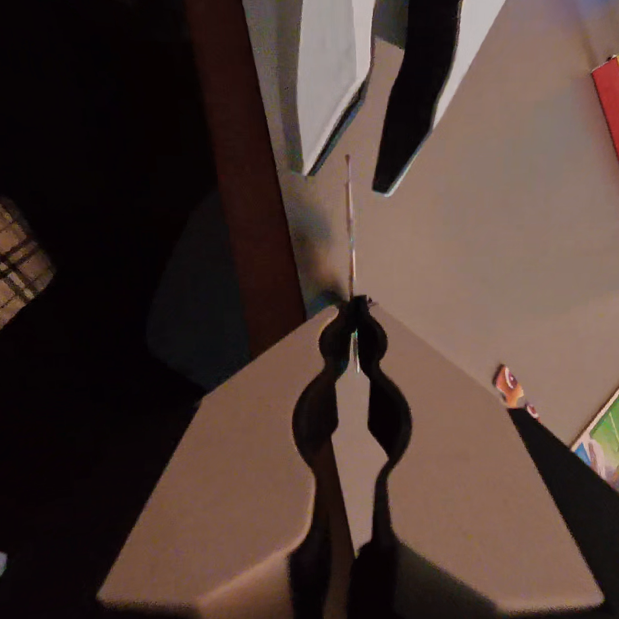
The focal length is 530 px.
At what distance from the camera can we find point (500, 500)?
7.3 centimetres

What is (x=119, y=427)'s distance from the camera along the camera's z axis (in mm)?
246

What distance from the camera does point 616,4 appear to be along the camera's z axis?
0.568 m

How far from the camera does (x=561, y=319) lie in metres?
0.274

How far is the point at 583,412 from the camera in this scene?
26.0cm

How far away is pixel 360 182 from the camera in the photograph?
0.641 feet

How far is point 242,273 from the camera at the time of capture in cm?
17.0

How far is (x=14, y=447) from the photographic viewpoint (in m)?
0.214

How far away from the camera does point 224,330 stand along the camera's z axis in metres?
0.236
